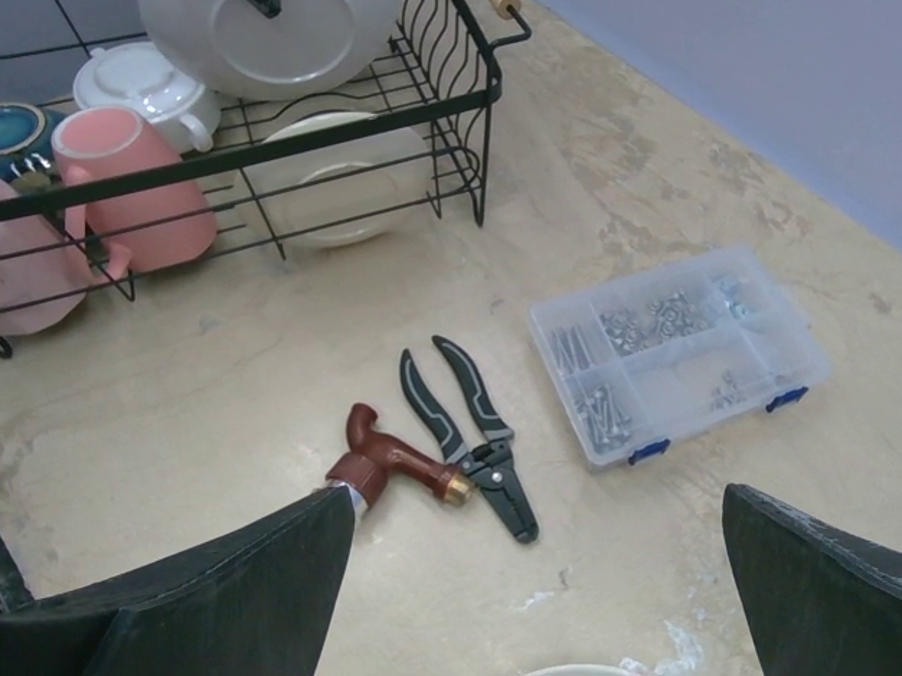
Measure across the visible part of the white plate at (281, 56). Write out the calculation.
Real span ~ 18.4 cm
Edges: (154, 41), (385, 41)
Apparent span = 385 - 154 = 231 px
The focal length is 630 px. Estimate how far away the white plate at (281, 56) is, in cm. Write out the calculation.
Distance = focal length * real span / apparent span = 630 * 18.4 / 231 = 50.2 cm
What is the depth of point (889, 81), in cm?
53.2
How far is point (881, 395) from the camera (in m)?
0.51
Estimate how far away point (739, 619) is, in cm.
41.6
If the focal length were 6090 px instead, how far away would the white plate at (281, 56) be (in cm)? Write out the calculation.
Distance = focal length * real span / apparent span = 6090 * 18.4 / 231 = 485.1 cm
